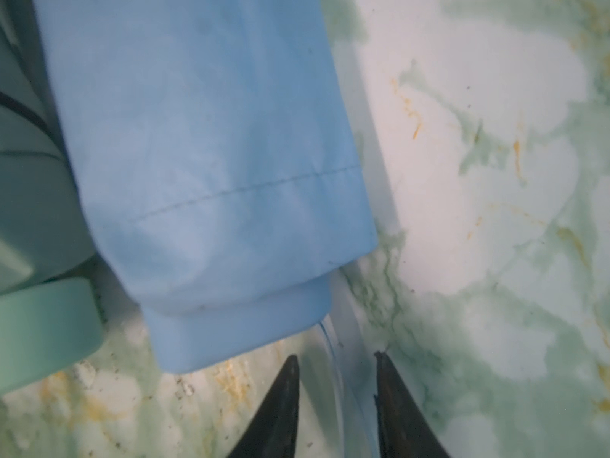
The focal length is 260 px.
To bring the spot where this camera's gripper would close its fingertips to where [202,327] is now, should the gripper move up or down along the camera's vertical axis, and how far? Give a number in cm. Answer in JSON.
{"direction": "up", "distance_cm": 2.5}

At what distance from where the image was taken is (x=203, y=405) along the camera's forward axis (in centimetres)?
10.7

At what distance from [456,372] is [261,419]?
7.8cm

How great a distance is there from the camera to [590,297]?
0.303 feet

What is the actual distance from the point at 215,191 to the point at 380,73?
76 millimetres

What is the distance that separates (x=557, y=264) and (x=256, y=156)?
120 mm

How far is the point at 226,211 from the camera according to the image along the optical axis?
6.7 centimetres

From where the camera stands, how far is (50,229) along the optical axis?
0.270 feet

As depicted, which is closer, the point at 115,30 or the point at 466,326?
the point at 115,30

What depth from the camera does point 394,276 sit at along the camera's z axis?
9.9 centimetres

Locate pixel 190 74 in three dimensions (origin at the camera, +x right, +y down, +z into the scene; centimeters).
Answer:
(-2.8, -3.5, 6.5)

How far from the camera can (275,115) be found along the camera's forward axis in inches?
2.78

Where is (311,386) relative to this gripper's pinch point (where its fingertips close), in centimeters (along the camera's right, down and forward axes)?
(-0.7, 0.9, 0.8)

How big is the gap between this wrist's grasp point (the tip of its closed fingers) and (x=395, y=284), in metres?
0.038

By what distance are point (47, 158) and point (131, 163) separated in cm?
4.4

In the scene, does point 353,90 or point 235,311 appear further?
point 353,90

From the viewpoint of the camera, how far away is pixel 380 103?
3.79 inches

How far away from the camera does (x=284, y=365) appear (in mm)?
90

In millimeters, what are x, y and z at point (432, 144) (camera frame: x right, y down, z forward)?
(50, -31, 95)

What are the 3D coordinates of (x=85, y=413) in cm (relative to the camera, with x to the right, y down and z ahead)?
(-8.5, 6.7, 11.1)

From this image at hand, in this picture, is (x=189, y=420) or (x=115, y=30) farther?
(x=189, y=420)

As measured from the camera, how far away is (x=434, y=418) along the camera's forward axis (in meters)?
0.100

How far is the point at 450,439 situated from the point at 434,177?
0.099 metres

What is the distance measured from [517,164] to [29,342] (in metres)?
0.166

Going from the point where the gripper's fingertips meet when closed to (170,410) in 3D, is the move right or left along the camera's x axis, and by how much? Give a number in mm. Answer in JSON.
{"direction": "left", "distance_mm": 63}
